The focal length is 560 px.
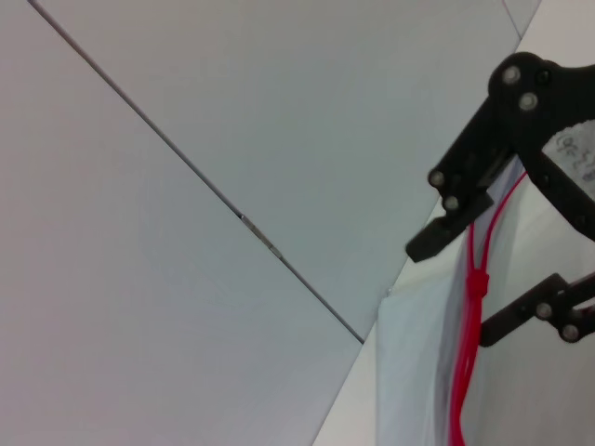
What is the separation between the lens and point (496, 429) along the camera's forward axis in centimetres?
34.1

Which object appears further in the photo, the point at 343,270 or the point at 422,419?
the point at 343,270

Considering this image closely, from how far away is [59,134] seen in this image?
1.017 feet

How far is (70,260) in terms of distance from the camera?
31.4 cm

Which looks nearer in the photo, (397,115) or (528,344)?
(528,344)

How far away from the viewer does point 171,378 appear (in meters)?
0.352

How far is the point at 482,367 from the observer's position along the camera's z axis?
37.6 centimetres

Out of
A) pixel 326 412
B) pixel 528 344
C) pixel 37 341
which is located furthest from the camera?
pixel 326 412

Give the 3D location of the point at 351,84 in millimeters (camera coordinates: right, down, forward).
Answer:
(48, -113, 452)

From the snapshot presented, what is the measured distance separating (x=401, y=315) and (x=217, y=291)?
161 mm

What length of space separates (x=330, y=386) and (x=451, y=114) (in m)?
0.280

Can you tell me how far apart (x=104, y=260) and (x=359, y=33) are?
27.0cm

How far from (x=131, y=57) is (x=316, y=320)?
22.7cm

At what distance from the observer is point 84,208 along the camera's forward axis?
31.9 centimetres

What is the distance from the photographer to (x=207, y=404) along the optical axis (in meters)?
0.368

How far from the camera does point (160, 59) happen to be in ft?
1.132

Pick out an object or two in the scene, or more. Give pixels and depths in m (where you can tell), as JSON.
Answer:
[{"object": "zipper", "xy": [462, 390]}, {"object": "pale panelled wall", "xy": [231, 139], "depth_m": 0.380}]

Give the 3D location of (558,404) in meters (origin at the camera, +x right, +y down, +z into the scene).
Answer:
(0.153, 0.103, 0.329)
